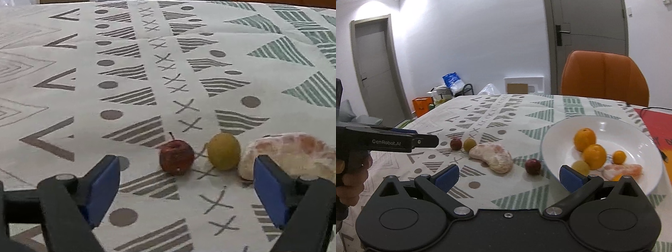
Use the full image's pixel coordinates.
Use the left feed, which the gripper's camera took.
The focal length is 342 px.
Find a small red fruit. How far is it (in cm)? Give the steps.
Position in the image: (177, 158)
Edge pixels: (158, 158), (195, 157)
Size in pixels = √((195 - 158)² + (158 - 157)²) = 37 px
Physical size ≈ 2.6 cm
Depth = focal length × physical size / size in pixels = 342 × 2.6 / 37 = 24.0 cm
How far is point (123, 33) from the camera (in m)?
0.418
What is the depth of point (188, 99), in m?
0.306
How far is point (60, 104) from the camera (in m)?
0.287
